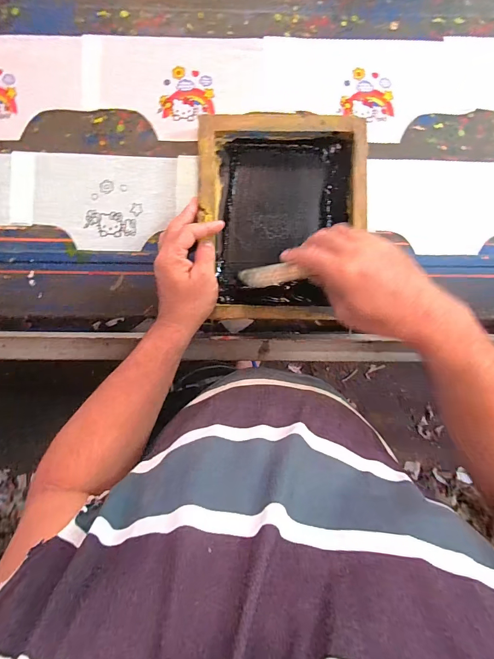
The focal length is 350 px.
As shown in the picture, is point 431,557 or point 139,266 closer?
point 431,557

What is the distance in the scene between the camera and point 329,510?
0.306 metres

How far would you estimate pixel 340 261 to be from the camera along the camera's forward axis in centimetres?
34.4

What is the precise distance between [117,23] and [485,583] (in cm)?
71.8

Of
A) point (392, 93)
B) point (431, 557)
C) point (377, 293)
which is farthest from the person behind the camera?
point (392, 93)

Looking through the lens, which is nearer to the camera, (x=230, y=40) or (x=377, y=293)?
(x=377, y=293)

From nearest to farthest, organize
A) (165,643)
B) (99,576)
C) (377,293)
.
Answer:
1. (165,643)
2. (99,576)
3. (377,293)

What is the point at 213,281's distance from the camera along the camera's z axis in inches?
16.17

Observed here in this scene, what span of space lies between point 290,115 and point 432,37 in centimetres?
26.5

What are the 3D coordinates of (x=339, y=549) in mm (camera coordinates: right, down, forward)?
(64, 155, 279)

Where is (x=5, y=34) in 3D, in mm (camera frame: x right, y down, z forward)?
(-349, -429, 424)

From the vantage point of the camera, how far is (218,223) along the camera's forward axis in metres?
0.422

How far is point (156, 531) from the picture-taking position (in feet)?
0.898

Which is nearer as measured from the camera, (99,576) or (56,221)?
(99,576)

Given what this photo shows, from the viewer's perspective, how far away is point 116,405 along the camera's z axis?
390 mm

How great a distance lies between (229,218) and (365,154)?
19.9cm

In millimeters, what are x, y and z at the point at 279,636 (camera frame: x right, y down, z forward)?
(16, 167, 217)

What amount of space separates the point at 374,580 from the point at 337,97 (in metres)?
0.553

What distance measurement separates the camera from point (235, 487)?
1.006 feet

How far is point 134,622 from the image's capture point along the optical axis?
0.221m

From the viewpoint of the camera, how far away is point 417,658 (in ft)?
0.713

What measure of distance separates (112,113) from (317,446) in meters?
0.507

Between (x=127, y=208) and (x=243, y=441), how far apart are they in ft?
1.131
